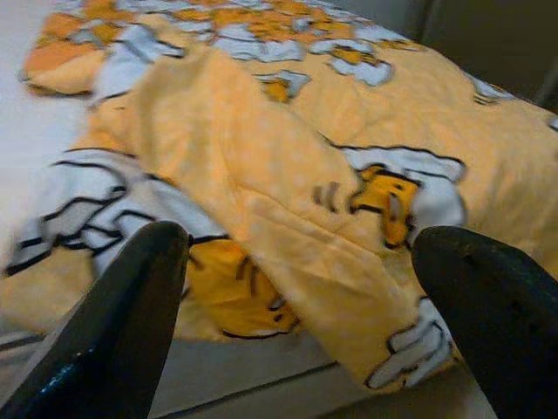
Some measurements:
The point at (464, 274) vs the point at (36, 216): is the first one nearer the camera? Answer yes or no.
yes
which is deeper the point at (123, 209) or the point at (389, 124)
the point at (389, 124)
Looking at this photo, what's the depth of the point at (208, 266)?
332 mm
So how far away from us is the point at (63, 109) in this picture?
475 mm
What's the 3D distance the point at (63, 109) to the point at (522, 303)?
551 mm
How much distance lies between the point at (464, 274) and the point at (208, 266), point to point?
278 mm
What's the camera depth reading for the point at (522, 303)?
64 mm
Determine the distance from the point at (36, 216) to the point at (123, 209).
73 mm
